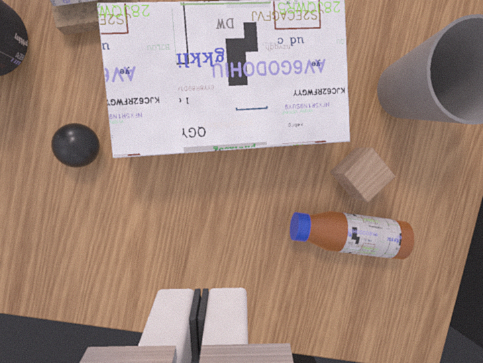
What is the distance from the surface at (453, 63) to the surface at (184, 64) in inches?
roughly 10.8 inches

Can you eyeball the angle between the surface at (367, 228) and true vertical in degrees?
roughly 61 degrees

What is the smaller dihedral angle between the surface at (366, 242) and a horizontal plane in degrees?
roughly 10 degrees

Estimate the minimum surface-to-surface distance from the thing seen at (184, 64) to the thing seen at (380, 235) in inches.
roughly 2.8 inches

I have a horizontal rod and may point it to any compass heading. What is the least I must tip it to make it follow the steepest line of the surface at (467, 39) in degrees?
roughly 83 degrees

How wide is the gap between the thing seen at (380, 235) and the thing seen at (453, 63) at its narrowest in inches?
roughly 4.3 inches

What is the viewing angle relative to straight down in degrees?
roughly 10 degrees

